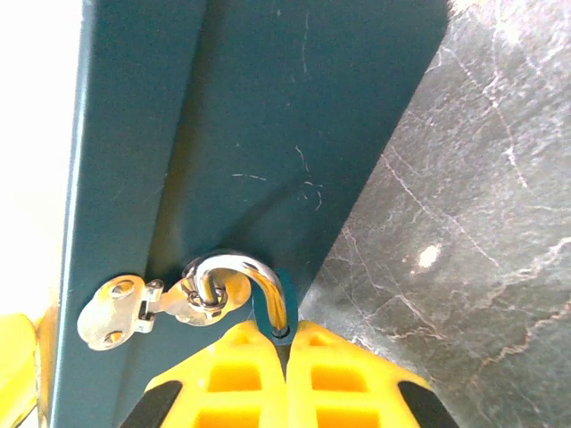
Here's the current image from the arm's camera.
more distant: pixel column 366, row 204 or pixel column 284, row 95:
Pixel column 366, row 204.
est. distance pixel column 366, row 204 to pixel column 479, row 294:
3.8 centimeters.
pixel column 229, row 21 range from camera:
5.6 centimeters.
distance camera to pixel column 53, row 375:
8.5 centimeters.
